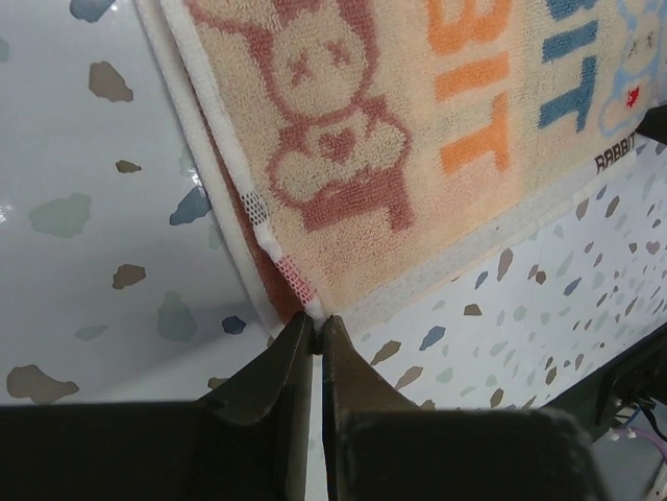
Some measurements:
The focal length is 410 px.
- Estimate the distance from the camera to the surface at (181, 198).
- 125 millimeters.
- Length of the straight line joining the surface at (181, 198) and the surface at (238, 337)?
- 59 millimeters.
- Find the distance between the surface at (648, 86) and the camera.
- 229 millimeters.
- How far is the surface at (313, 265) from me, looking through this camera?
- 155 millimeters.
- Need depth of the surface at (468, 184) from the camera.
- 182 millimeters.
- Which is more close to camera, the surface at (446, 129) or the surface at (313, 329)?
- The surface at (313, 329).
